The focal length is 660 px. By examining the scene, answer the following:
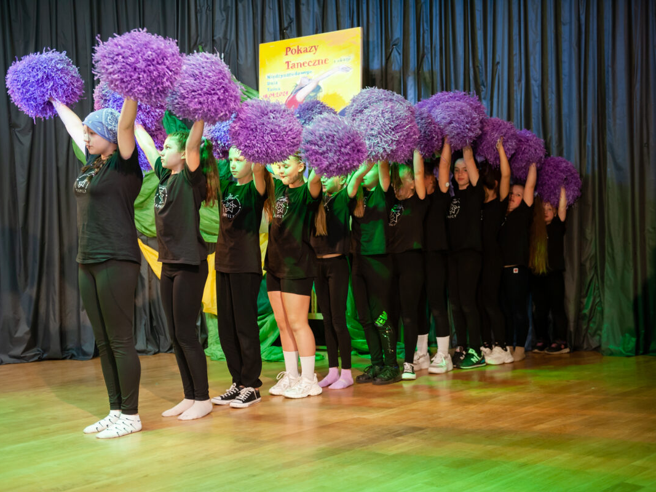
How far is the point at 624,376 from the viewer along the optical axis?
14.0ft

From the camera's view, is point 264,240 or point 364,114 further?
point 264,240

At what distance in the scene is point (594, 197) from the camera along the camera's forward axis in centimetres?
536

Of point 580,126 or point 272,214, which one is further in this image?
point 580,126

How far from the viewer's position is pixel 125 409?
3.08 m

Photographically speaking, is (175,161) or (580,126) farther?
(580,126)

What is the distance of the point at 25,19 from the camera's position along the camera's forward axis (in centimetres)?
593

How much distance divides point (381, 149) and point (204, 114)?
1178 millimetres

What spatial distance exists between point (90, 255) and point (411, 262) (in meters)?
2.14

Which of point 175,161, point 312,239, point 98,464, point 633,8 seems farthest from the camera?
point 633,8

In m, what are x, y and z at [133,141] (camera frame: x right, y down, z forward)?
(-0.90, -0.49, 3.04)

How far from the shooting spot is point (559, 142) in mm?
5425

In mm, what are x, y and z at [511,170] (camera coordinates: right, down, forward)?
(1396, -579, 5018)

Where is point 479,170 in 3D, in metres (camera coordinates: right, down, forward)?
(1.12, -0.56, 4.86)

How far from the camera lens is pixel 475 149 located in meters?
4.66

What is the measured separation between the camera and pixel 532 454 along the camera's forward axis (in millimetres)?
2622

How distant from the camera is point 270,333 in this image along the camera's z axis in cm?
556

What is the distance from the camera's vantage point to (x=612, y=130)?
208 inches

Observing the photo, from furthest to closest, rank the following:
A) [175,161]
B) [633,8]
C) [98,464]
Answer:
1. [633,8]
2. [175,161]
3. [98,464]

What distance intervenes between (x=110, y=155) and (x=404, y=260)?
207 centimetres

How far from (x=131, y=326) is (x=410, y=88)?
11.5ft

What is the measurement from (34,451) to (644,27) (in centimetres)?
511

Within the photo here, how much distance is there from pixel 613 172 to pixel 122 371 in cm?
412
